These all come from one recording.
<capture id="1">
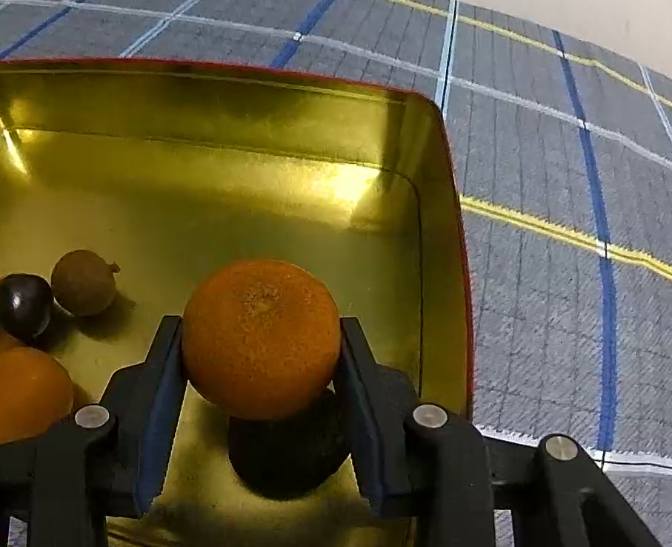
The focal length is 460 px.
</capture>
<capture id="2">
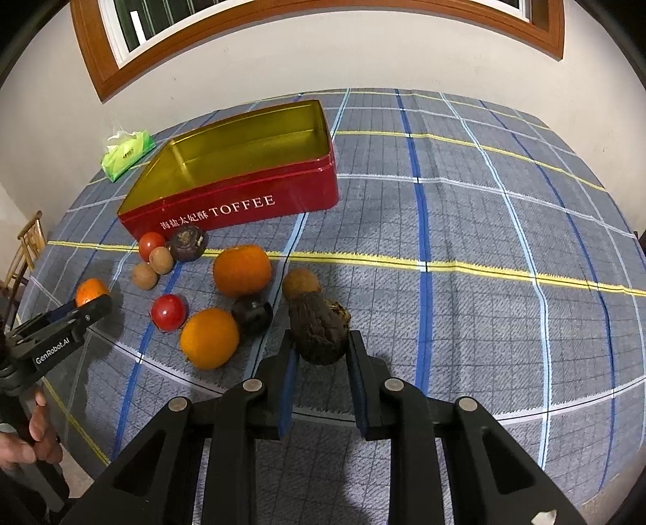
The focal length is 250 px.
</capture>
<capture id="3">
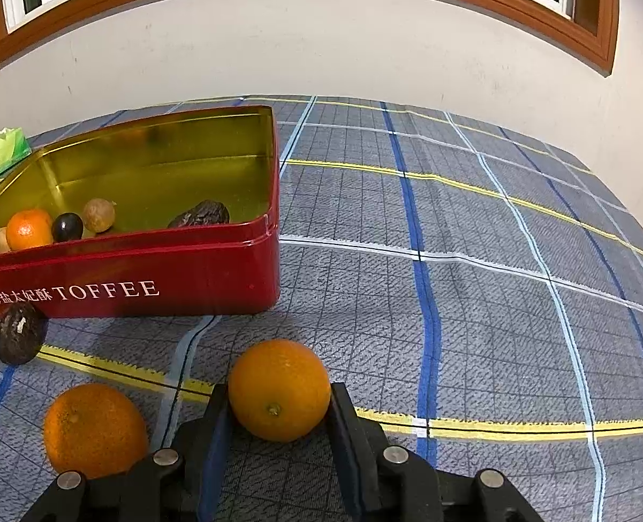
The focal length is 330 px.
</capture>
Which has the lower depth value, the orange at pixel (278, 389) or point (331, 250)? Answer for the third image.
the orange at pixel (278, 389)
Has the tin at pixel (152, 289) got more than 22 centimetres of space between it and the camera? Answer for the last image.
no
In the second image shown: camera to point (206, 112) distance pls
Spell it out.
sixty centimetres
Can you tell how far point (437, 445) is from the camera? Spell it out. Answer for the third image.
eleven centimetres
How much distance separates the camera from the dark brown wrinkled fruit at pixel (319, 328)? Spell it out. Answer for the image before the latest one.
eleven centimetres
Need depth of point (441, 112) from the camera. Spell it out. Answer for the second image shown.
thirty-three centimetres
